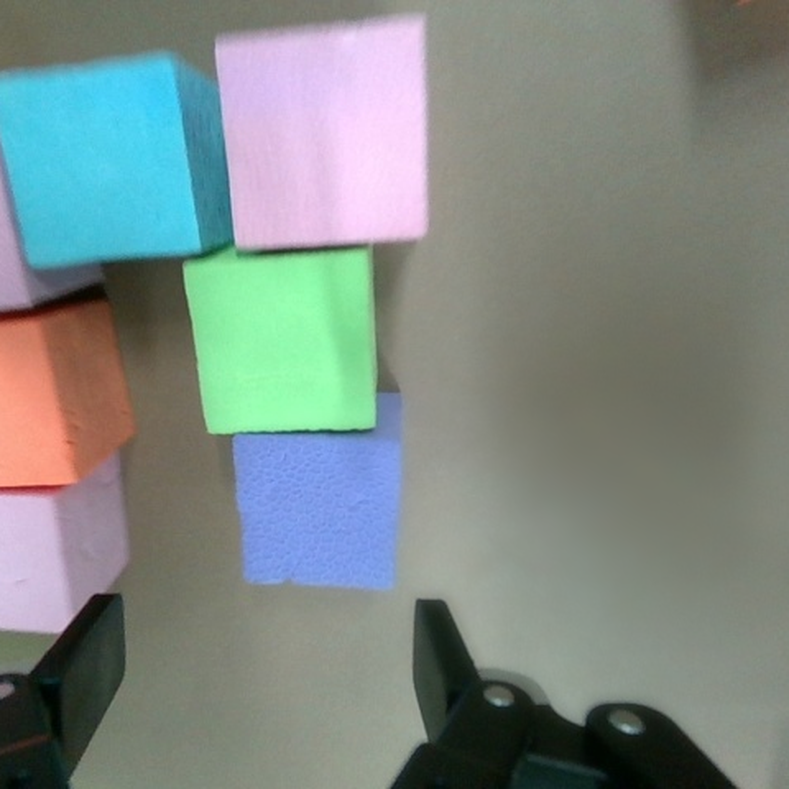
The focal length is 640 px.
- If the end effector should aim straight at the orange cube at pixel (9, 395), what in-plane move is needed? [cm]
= 9.5 left; 5.9 up
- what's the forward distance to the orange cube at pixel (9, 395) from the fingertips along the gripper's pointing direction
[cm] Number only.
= 6.3
